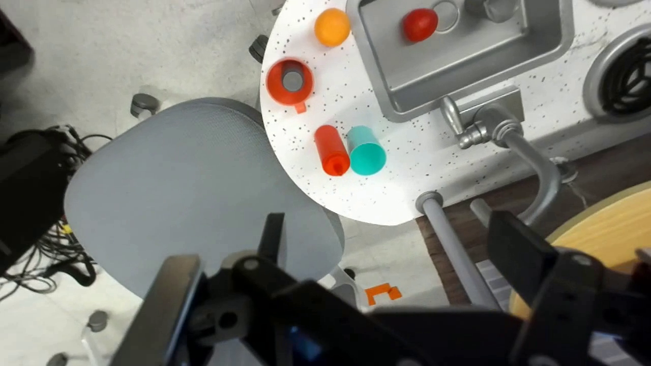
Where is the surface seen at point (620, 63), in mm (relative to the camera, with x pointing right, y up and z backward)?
(378, 153, -477)

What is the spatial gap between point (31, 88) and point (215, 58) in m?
0.513

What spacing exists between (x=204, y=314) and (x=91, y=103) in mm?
1154

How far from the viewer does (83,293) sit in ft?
4.981

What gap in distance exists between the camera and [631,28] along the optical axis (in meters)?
0.464

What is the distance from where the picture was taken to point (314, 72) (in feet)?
1.554

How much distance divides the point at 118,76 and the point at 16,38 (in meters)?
0.238

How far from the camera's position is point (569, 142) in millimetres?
543

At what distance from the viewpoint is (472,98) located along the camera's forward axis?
49.7 centimetres

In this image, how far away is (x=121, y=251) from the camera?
73.9cm

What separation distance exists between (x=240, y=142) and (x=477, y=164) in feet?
1.226

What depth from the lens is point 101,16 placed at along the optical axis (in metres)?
0.931

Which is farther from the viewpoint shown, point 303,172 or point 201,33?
point 201,33

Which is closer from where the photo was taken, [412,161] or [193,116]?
[412,161]

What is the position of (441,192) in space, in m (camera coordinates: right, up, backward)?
(0.178, -0.014, -0.570)

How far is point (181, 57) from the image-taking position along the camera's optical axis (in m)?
0.989

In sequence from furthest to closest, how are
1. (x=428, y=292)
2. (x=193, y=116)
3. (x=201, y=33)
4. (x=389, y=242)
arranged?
(x=428, y=292) > (x=389, y=242) > (x=201, y=33) > (x=193, y=116)
